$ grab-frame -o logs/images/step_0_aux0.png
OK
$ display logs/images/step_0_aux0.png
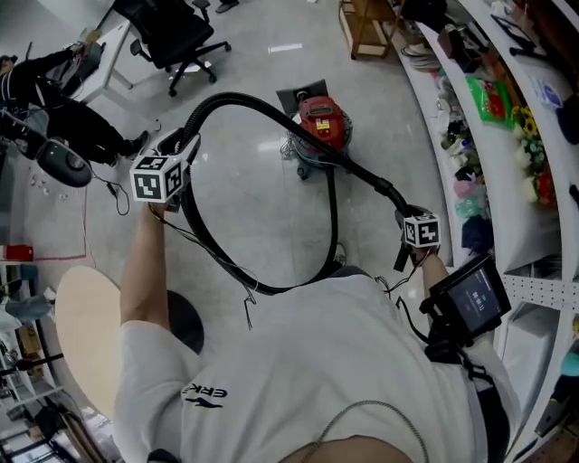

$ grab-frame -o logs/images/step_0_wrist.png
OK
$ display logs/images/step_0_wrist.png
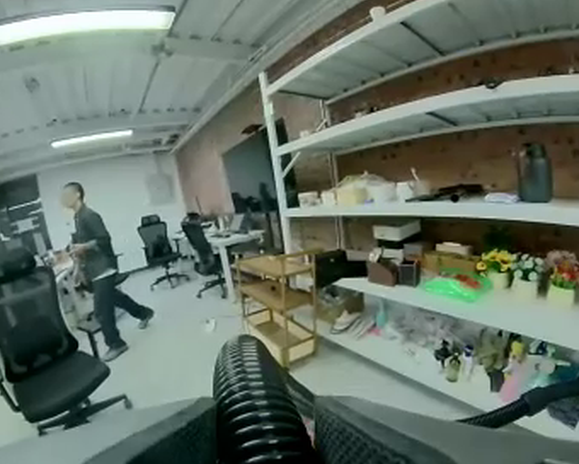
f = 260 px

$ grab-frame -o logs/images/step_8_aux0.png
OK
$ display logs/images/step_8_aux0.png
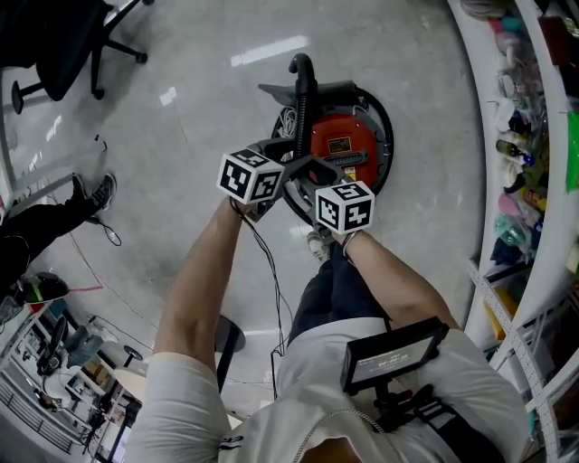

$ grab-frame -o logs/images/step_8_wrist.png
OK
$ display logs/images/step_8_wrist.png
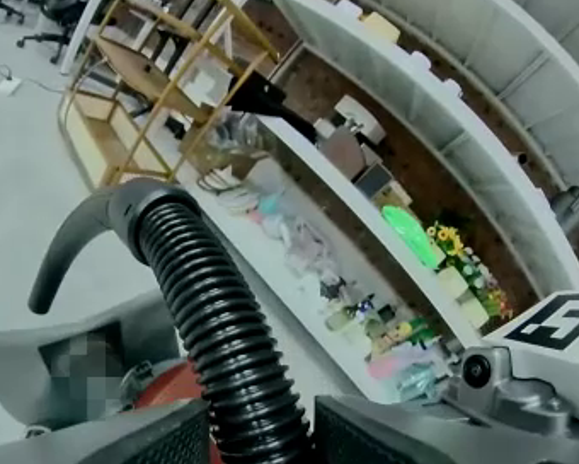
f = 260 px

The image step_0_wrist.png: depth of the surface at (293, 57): 2.29 m.
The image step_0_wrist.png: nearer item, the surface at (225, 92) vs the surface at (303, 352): The surface at (303, 352).
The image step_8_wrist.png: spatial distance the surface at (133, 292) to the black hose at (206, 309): 0.74 m.
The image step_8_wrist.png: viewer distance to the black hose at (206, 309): 0.09 m.
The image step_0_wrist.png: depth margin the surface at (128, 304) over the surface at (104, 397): 1.03 m.
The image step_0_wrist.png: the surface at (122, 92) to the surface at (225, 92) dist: 1.42 m.
